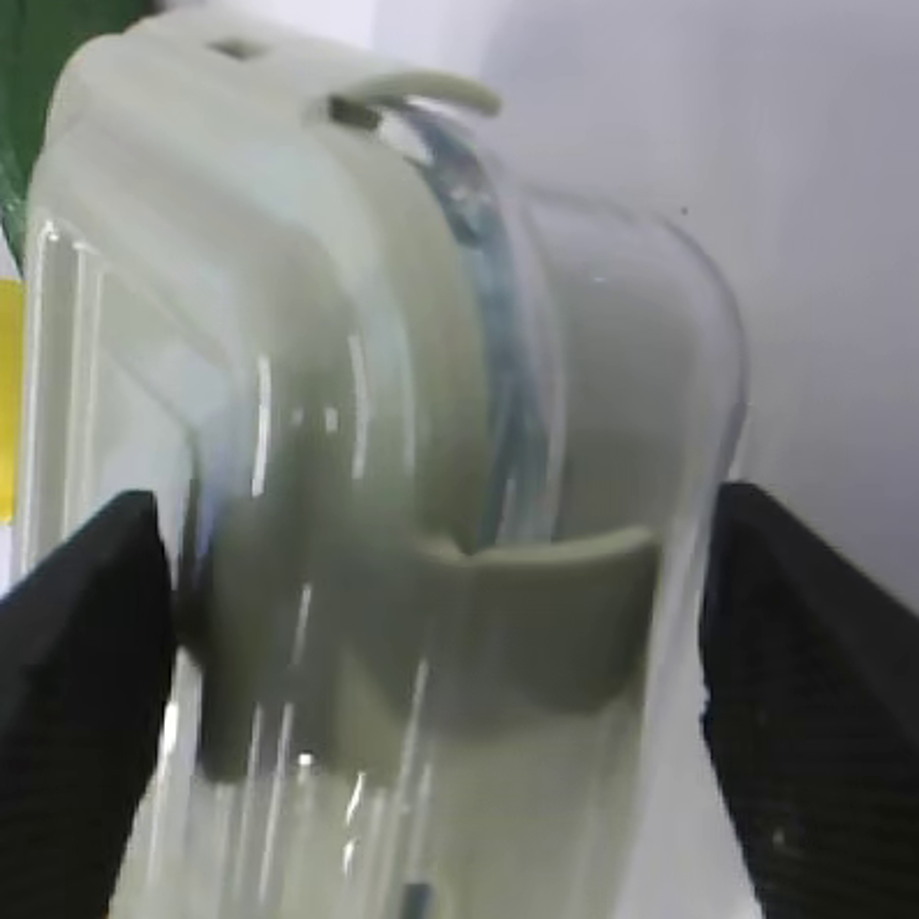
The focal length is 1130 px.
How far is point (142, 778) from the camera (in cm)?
11.0
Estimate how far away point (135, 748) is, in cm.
10.9
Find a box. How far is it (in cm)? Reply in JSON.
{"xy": [436, 528], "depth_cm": 8.8}
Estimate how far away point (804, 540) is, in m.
0.104
